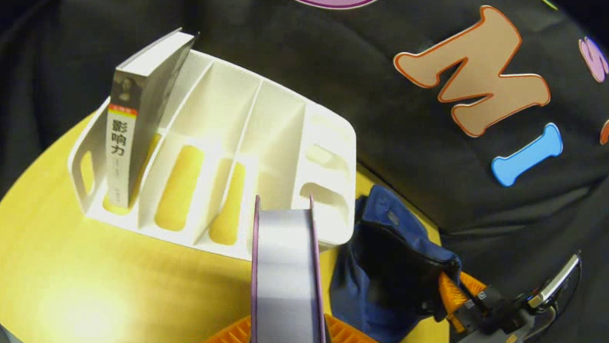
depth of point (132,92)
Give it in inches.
5.3

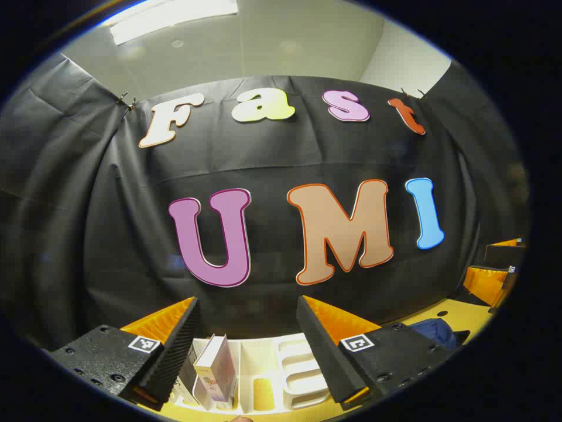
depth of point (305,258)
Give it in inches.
19.1

